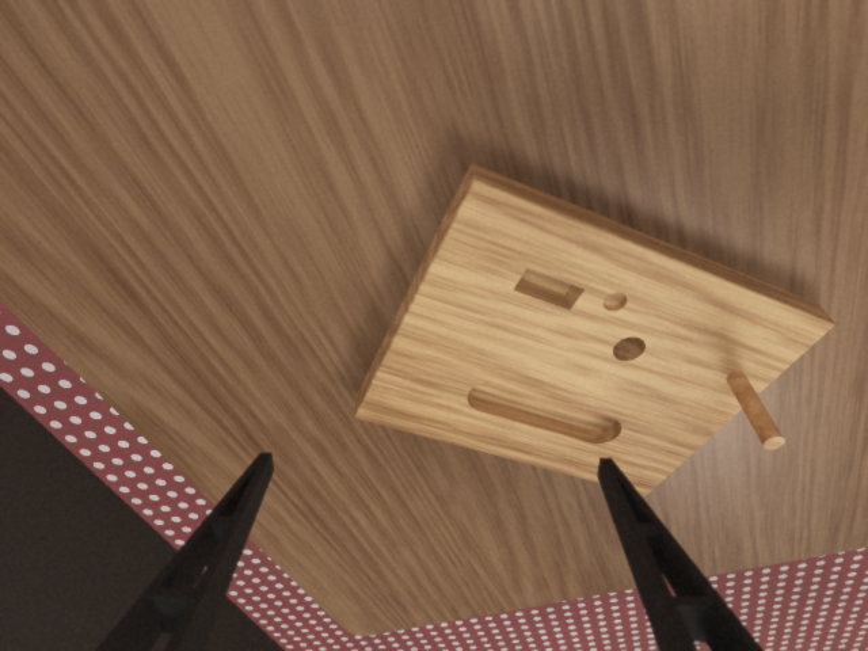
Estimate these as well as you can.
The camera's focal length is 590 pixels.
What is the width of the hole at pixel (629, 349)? Around 1 centimetre
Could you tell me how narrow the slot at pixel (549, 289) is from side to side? Around 1 centimetre
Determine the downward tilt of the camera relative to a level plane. Around 51 degrees
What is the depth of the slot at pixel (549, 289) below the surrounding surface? Around 1 centimetre
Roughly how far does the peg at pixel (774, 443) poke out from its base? Around 3 centimetres
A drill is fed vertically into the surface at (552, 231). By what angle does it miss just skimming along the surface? Around 90 degrees
